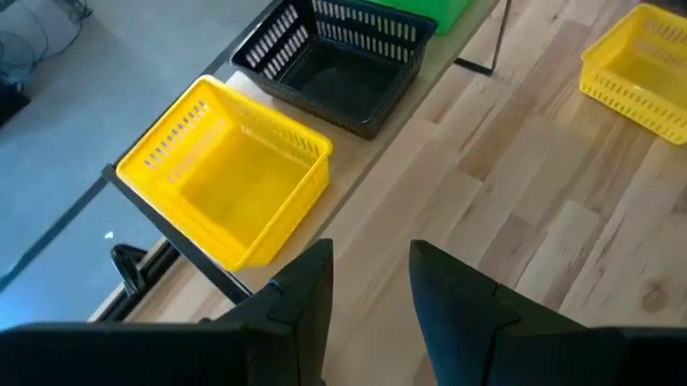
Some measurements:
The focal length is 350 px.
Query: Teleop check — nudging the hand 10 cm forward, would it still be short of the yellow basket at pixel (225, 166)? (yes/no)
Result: yes
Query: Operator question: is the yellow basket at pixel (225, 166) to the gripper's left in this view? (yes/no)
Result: yes
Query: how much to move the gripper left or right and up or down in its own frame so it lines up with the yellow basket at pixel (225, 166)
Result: left: 12.9 cm, down: 3.4 cm
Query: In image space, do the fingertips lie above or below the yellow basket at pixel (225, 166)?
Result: below
